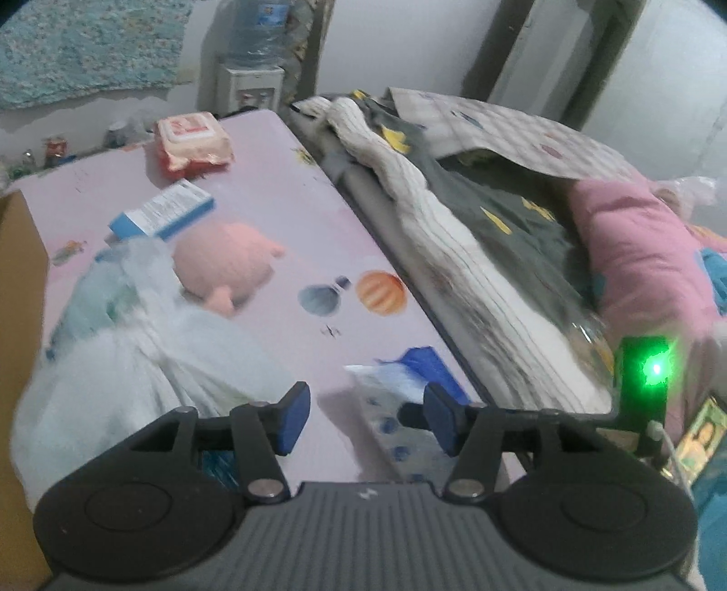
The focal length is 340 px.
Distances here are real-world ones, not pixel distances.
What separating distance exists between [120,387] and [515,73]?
308.1cm

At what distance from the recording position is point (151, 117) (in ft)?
4.13

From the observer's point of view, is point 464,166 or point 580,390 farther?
point 464,166

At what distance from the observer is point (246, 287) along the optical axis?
29.9 cm

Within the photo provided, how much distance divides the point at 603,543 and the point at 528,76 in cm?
324.4

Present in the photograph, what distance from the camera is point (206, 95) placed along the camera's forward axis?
1360 millimetres

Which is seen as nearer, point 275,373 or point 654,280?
point 275,373

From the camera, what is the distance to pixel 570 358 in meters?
0.35

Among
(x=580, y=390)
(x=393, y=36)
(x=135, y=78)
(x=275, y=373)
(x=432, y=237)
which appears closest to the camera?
(x=275, y=373)

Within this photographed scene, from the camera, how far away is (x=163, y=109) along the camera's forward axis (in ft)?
4.18

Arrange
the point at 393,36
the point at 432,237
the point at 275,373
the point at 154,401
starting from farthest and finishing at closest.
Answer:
1. the point at 393,36
2. the point at 432,237
3. the point at 275,373
4. the point at 154,401

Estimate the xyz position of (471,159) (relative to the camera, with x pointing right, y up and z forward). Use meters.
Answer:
(0.190, 0.266, 0.556)

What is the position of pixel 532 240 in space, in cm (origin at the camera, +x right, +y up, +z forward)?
(26.8, 10.6, 49.5)

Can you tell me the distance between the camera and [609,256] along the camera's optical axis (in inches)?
15.82

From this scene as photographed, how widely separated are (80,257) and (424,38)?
7.188ft

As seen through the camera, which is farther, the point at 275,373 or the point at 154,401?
the point at 275,373

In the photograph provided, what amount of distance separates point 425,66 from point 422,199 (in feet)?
6.59

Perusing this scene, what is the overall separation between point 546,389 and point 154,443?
1.152 ft

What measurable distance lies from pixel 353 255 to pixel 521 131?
0.57 meters

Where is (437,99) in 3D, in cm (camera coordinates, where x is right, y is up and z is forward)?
(15.4, 45.0, 62.9)

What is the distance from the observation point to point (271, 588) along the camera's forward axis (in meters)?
0.03

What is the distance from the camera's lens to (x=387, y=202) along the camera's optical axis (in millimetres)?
450

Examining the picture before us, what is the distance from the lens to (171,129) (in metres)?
0.42
